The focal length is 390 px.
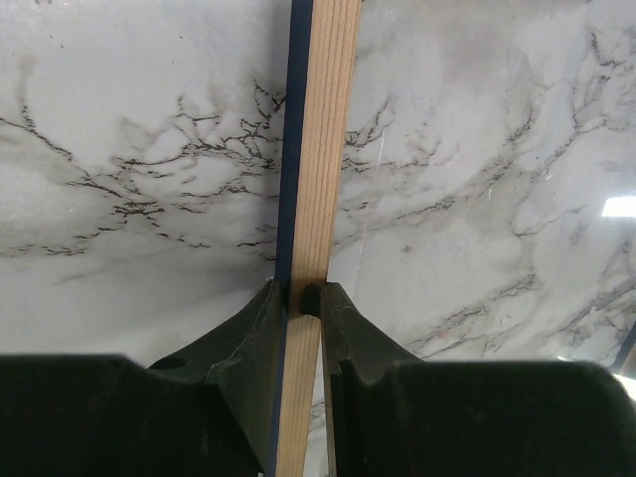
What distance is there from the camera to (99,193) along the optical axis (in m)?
0.123

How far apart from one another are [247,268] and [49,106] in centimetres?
8.2

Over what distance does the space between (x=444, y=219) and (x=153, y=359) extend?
14.2cm

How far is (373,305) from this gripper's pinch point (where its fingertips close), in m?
0.054

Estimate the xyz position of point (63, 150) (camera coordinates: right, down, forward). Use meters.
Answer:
(-0.076, -0.027, 0.114)

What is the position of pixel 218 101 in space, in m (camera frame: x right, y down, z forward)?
(-0.033, -0.046, 0.125)

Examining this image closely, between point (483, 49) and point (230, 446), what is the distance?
166 mm

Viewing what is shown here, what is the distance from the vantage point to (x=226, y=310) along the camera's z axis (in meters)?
0.159

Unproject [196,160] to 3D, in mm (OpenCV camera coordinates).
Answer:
(-42, -28, 130)

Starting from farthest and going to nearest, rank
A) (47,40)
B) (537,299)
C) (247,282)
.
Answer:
1. (537,299)
2. (247,282)
3. (47,40)

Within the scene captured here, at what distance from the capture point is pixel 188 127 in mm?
125

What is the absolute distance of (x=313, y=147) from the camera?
5.18 inches

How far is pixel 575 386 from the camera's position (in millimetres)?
33

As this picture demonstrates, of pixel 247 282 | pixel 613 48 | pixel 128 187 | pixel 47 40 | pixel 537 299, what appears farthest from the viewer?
pixel 537 299

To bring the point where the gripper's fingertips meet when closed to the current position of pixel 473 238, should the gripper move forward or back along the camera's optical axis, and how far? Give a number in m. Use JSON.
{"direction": "forward", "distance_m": 0.050}

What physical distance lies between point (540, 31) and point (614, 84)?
64 mm

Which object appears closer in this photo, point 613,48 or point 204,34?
point 204,34

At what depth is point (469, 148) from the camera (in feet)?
0.570

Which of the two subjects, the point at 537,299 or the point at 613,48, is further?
the point at 537,299

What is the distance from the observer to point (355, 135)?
0.489 ft

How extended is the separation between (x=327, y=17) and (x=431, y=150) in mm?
72

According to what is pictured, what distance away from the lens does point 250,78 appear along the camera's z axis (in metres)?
0.126

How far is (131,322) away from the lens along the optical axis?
0.145 m

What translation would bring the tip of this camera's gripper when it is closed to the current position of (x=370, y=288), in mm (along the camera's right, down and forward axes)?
(30, 3, 36)

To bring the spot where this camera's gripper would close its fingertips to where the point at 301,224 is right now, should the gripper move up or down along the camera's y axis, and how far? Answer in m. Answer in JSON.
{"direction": "up", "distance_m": 0.026}

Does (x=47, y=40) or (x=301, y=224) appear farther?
(x=301, y=224)

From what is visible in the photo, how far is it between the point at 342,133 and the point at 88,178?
0.082 metres
